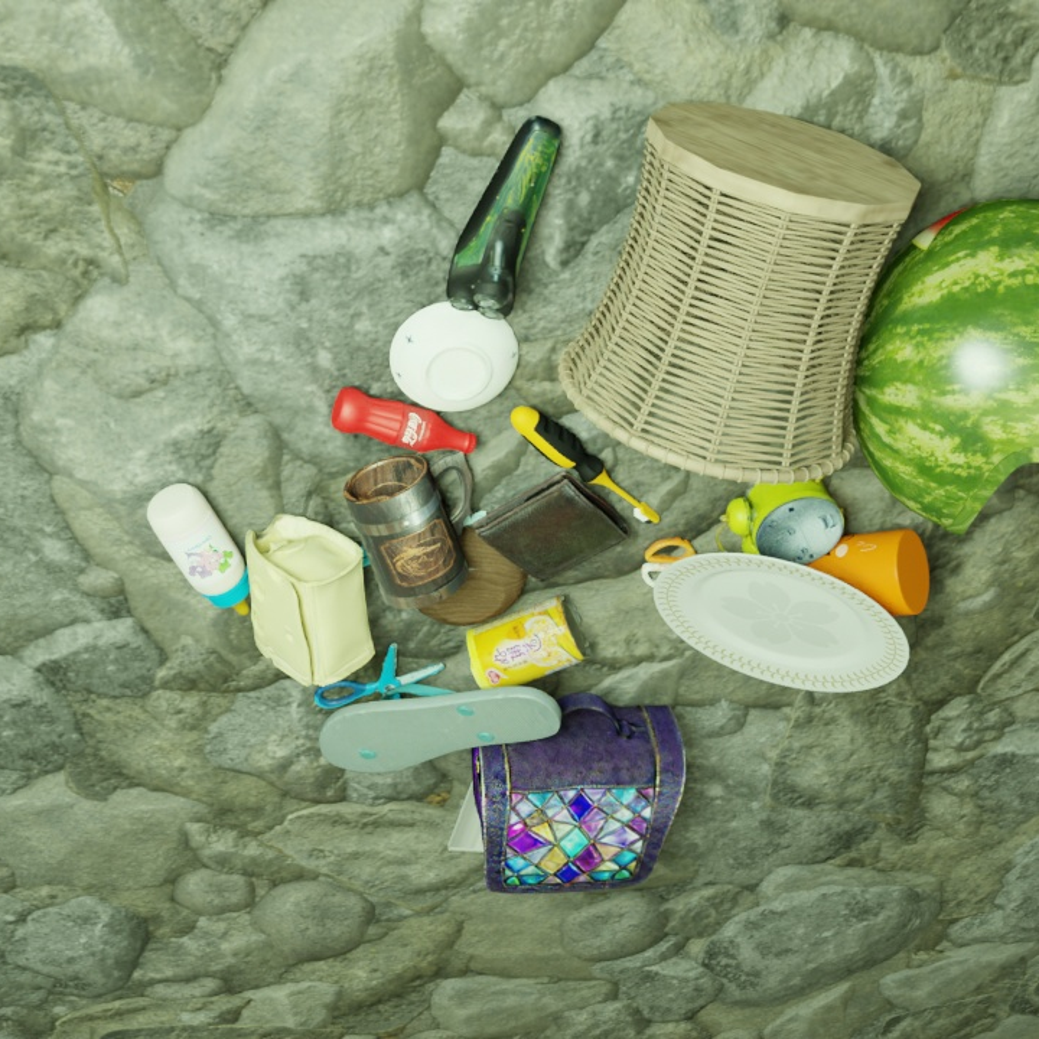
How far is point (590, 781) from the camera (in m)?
1.292
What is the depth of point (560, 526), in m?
1.156
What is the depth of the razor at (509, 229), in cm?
96.2
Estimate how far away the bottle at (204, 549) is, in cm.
114.2
